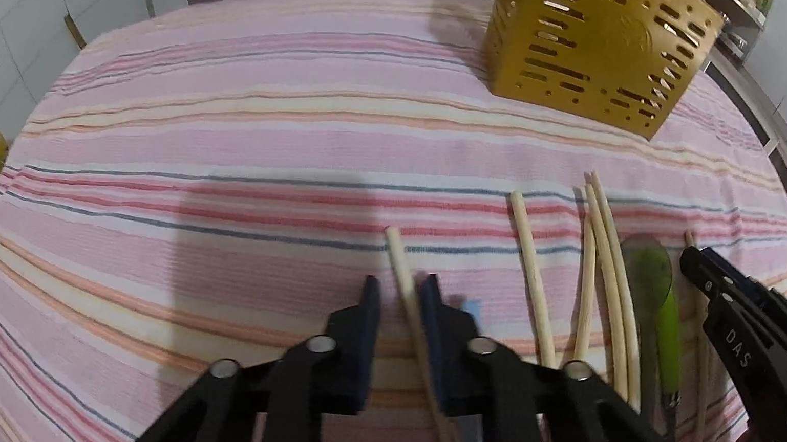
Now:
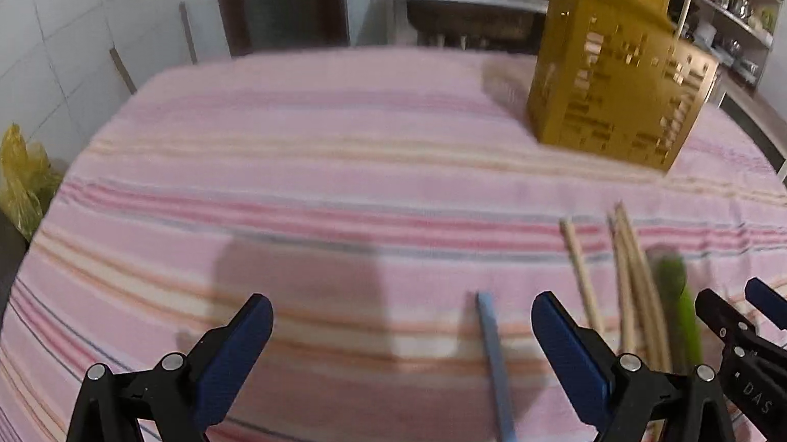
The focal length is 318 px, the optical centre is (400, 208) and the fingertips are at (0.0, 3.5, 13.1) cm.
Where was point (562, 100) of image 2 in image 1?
[523, 41]
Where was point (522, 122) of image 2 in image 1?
[473, 68]
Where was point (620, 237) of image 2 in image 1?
[591, 218]
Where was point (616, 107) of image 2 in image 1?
[592, 54]
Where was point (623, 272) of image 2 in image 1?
[590, 267]
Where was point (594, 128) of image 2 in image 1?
[563, 79]
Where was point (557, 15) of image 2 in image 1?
out of view
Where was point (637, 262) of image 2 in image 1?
[610, 254]
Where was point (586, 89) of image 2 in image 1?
[555, 30]
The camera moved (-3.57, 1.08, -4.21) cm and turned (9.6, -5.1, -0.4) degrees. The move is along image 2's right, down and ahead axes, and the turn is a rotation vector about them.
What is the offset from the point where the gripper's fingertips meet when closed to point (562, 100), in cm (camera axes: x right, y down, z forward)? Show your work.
Match in image 1: (523, 41)
Lens distortion: too large to triangulate
Estimated depth ~ 21.4 cm
Right of the camera ~ 12.7 cm
Down from the camera ~ -8.4 cm
From the fingertips = (right, down, depth) - fingertips = (12.7, -8.4, 21.4) - (0.0, 3.5, 13.1) = (12.7, -11.9, 8.3) cm
Between the fingers? no
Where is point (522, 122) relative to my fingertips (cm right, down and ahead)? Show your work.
Match in image 1: (473, 68)
Lens distortion: too large to triangulate
Estimated depth ~ 26.5 cm
Right of the camera ~ 11.1 cm
Down from the camera ~ -7.8 cm
From the fingertips = (right, down, depth) - fingertips = (11.1, -7.8, 26.5) - (0.0, 3.5, 13.1) = (11.1, -11.3, 13.4) cm
Between the fingers? no
